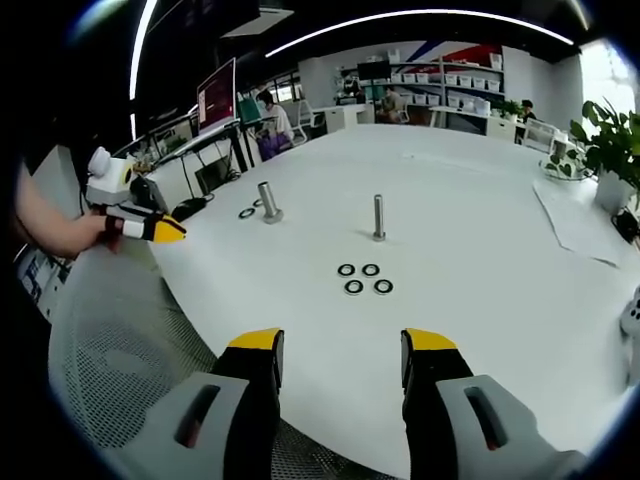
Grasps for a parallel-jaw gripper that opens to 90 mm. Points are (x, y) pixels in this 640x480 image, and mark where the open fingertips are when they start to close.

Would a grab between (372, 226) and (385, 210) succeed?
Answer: Yes

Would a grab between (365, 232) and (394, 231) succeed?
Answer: No

